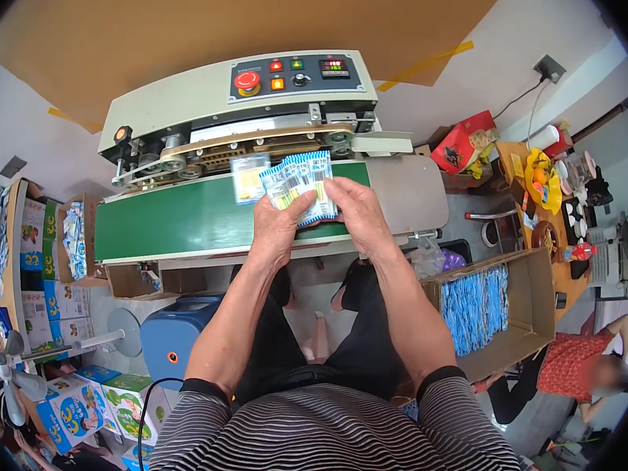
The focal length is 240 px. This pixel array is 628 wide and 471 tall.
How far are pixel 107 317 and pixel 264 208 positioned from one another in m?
1.311

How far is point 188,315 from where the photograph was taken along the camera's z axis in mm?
654

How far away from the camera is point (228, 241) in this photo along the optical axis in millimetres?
424

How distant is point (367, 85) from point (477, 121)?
73.0cm

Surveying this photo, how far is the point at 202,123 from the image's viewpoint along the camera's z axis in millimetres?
353

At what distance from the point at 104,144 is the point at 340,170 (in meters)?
0.539

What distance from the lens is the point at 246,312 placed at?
315mm

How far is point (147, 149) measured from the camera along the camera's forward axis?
0.344 meters

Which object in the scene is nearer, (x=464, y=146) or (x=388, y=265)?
(x=388, y=265)

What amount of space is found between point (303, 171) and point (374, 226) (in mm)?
131

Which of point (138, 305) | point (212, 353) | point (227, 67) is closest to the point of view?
point (212, 353)

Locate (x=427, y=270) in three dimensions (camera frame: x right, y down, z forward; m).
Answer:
(0.422, 0.130, 0.821)

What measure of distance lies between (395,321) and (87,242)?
108.5cm

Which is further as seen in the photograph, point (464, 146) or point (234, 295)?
point (464, 146)

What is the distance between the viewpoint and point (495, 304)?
2.356ft

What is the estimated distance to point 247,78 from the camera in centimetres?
31.1

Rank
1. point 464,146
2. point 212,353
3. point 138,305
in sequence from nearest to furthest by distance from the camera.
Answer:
point 212,353
point 464,146
point 138,305

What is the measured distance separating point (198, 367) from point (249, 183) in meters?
0.315

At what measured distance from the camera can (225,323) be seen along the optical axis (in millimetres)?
301

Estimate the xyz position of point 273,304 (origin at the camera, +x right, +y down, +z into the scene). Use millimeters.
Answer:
(-97, 167, 556)

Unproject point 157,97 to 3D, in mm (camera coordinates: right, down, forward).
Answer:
(-292, -259, 326)

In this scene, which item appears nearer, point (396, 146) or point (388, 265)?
point (388, 265)

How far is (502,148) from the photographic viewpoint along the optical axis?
66.2cm
